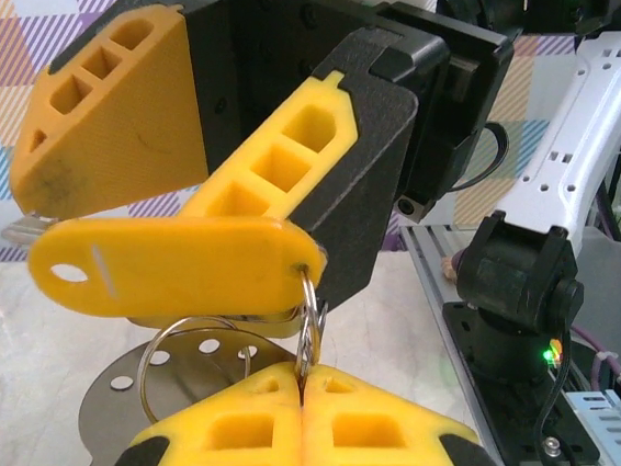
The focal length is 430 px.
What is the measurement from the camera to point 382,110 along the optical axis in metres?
0.087

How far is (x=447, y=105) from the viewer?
0.112 meters

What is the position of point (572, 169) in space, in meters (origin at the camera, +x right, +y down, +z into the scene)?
(0.209, -0.051, 0.347)

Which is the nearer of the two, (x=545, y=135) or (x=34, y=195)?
(x=34, y=195)

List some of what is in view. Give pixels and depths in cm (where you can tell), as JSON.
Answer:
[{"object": "yellow tag", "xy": [171, 265], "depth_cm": 7.7}, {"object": "split ring", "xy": [305, 331]}]

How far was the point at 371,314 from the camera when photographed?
504 mm

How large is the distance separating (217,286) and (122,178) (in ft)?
0.188

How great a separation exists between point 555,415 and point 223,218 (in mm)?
387

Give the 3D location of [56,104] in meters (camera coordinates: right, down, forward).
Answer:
(-0.063, -0.032, 0.105)

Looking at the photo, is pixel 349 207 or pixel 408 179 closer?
pixel 349 207

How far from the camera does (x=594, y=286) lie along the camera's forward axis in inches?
21.03

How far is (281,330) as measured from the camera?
0.112 meters

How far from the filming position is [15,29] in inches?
22.72

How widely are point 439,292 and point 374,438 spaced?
0.486m

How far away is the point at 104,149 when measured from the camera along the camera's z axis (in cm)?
10.9

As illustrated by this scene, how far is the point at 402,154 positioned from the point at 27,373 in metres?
0.493

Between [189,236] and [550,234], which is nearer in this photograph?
[189,236]

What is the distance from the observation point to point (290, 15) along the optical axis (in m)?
0.115
